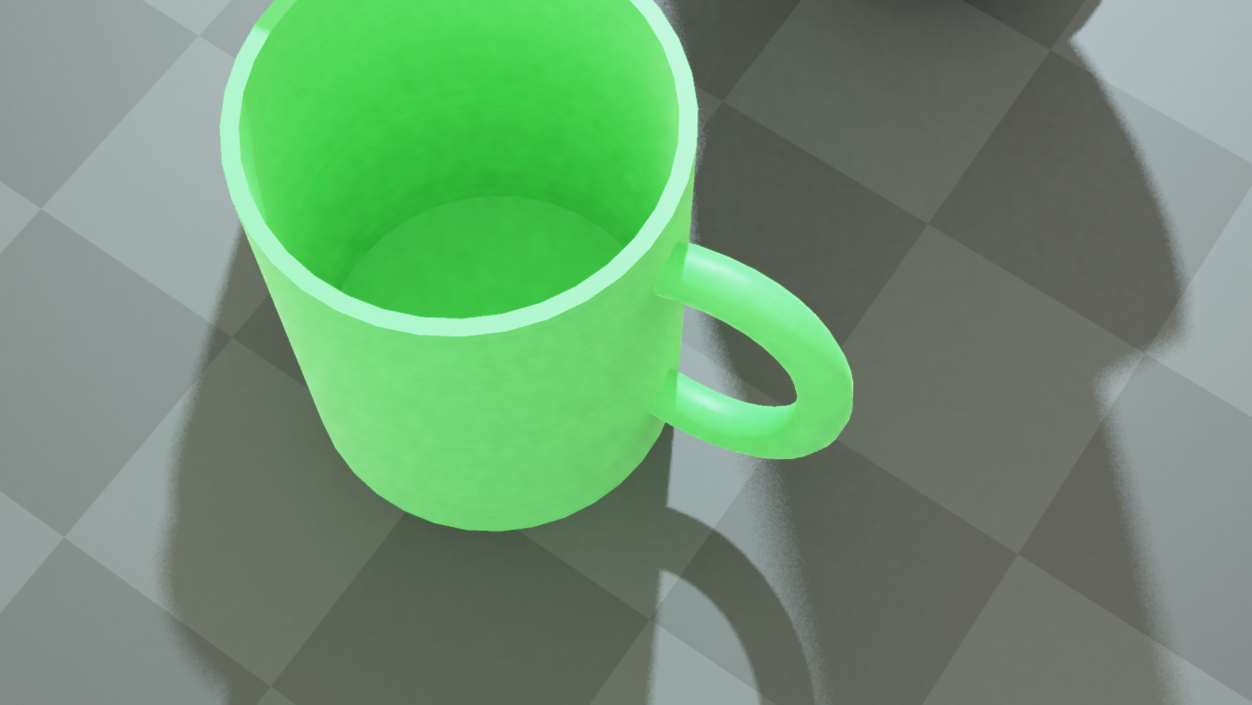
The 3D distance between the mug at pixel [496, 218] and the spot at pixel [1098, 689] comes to 16 centimetres.
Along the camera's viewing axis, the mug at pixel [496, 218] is 41 centimetres out.
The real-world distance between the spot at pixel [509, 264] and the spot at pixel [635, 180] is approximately 4 centimetres.
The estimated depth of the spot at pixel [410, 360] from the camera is 30 centimetres.
